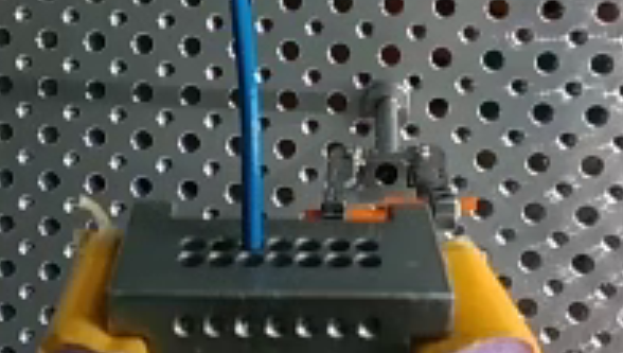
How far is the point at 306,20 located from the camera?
1.233 ft

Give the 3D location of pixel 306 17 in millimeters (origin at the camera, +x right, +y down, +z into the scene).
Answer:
(-2, -63, 375)

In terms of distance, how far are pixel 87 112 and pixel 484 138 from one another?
162 mm

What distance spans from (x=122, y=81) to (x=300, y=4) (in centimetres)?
7.9

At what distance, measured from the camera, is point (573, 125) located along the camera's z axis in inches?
14.86

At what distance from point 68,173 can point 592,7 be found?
0.723 feet

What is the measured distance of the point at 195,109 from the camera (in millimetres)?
388

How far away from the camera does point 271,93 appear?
0.384 meters

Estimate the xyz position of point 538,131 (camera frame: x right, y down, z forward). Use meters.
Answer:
(0.089, -0.018, 0.379)

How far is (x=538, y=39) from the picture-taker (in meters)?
0.371

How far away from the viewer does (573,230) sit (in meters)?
0.387

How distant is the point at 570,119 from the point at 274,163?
0.386 feet

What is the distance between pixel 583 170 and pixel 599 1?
6.7cm

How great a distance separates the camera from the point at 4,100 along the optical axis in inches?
15.48

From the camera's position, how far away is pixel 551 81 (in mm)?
374

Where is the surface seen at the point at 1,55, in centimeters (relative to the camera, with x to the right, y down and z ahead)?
(-12.8, -5.0, 38.9)

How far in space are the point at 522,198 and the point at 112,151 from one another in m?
0.168

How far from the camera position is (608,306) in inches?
15.48
